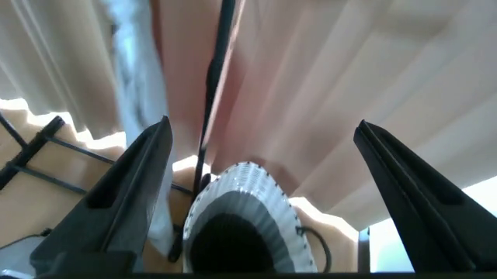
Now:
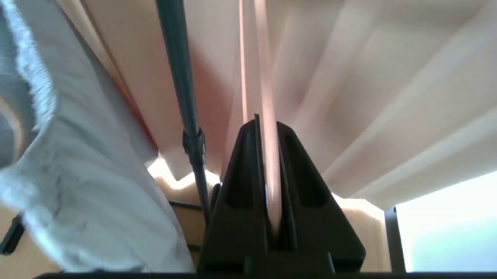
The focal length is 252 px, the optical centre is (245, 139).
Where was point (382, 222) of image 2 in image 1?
[355, 243]
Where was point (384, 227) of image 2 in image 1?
[357, 248]
